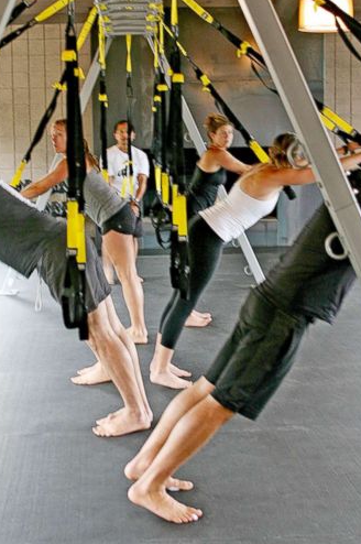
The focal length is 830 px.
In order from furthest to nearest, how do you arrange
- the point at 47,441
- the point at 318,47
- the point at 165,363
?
the point at 318,47 → the point at 165,363 → the point at 47,441

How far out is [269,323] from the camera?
2675mm

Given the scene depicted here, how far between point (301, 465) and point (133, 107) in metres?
6.01

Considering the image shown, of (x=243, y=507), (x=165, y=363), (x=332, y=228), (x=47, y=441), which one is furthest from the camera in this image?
(x=165, y=363)

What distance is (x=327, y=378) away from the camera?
15.5 feet

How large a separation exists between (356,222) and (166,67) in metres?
1.92

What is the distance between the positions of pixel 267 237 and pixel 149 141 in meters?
1.73

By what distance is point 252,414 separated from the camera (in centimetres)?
271

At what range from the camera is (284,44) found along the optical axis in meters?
2.47

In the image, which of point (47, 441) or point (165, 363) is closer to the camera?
point (47, 441)

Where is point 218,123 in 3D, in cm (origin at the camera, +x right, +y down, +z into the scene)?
(22, -87, 482)

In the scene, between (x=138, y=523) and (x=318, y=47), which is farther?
(x=318, y=47)

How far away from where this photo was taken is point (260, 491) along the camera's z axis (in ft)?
10.8

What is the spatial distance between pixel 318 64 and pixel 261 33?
6.80m

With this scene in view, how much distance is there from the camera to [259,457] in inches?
142

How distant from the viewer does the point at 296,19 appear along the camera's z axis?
28.3ft

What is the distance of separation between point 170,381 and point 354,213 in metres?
2.27

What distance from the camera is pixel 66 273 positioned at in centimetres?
285

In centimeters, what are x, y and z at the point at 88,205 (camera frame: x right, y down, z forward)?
(-52, -38, 466)

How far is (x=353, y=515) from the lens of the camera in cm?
307

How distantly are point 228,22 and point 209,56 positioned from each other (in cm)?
51

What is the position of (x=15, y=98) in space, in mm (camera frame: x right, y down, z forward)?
(-1867, -1967, 9219)

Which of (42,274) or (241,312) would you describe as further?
(42,274)
